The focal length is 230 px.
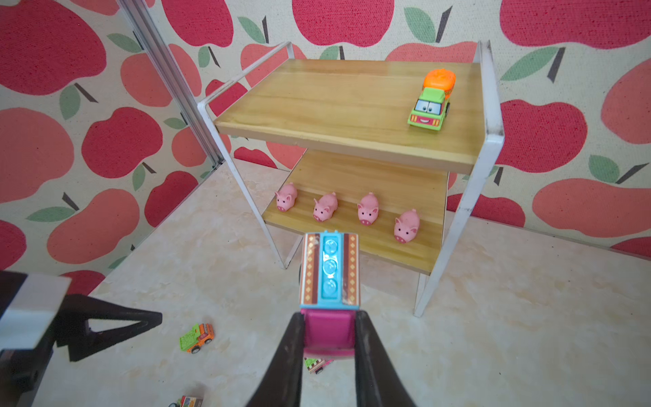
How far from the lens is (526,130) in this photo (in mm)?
407

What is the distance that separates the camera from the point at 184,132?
0.724m

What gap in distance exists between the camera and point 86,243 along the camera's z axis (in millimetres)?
550

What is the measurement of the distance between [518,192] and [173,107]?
36.21 inches

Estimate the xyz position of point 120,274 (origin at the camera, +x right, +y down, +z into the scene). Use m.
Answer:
(-0.498, 0.184, 0.545)

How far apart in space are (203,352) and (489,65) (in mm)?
587

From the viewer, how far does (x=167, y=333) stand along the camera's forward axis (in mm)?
448

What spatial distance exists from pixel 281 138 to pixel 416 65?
8.30 inches

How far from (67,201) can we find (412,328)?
2.509ft

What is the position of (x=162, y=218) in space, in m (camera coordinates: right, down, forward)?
(-0.517, 0.075, 0.710)

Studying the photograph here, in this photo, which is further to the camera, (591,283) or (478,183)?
(591,283)

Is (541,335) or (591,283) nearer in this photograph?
(541,335)

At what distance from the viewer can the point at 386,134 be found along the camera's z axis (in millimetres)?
217

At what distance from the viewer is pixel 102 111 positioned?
0.530m

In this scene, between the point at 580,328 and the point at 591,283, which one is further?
the point at 591,283

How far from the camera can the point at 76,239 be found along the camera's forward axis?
53.1 centimetres

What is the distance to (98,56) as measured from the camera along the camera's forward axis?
0.505 m

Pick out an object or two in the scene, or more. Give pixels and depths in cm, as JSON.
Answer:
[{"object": "shelf", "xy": [335, 102], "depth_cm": 27.0}, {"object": "blue-and-brown box", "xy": [329, 271], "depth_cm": 9.3}, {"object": "green-and-orange truck", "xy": [431, 100], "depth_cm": 19.6}]
